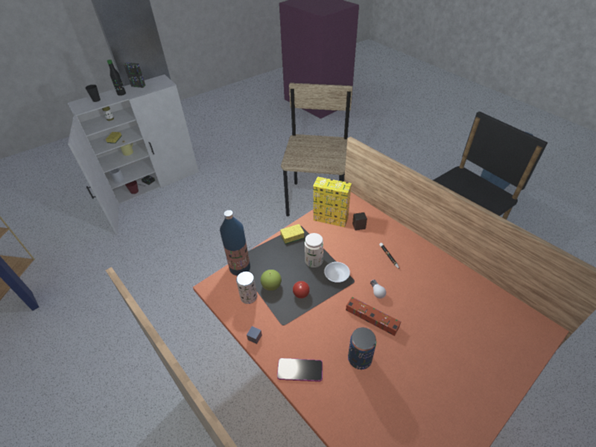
How far does the camera sit from the box seen at x=373, y=316?
[A] 0.92 m [B] 1.37 m
=> [B]
What distance is the cube seen at x=254, y=334 from the camera at?
[A] 1.33 m [B] 0.68 m
=> [A]
Judging from the image, how far is the box seen at x=373, y=316 from the phone seen at x=299, y=369?
[A] 0.16 m [B] 1.35 m [C] 0.66 m [D] 0.32 m
=> [D]
Ranking pixel x=376, y=260 and the phone seen at x=299, y=369 by distance from the camera, which comes out farther?
[A] pixel x=376, y=260 [B] the phone seen at x=299, y=369
=> [A]
From where the camera is, is pixel x=404, y=426 the more distant one compared to pixel x=246, y=266?
[A] No [B] Yes
=> [A]
camera to pixel x=370, y=351 distance pls
[A] 2.38 m [B] 1.19 m [C] 4.78 m
=> [B]
camera distance: pixel x=293, y=377 less than pixel x=106, y=372?
[A] Yes [B] No
=> [A]
Next, the distance between the cube seen at x=254, y=334 and pixel x=293, y=377.
[A] 0.30 m [B] 0.19 m
=> [B]
